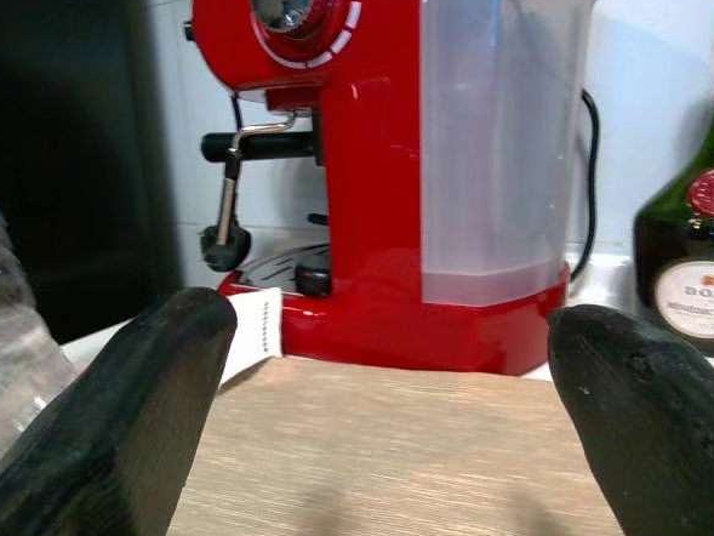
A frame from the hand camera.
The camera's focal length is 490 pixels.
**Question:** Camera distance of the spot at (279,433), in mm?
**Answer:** Its depth is about 253 mm.

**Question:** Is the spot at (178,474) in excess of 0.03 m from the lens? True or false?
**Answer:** true

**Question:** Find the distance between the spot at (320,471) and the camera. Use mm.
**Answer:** 222 mm from the camera.

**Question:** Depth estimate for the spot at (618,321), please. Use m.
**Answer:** Close to 0.081 m.

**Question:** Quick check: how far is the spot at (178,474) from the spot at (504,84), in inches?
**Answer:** They're about 10.1 in apart.

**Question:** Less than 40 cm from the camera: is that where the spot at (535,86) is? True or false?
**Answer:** true

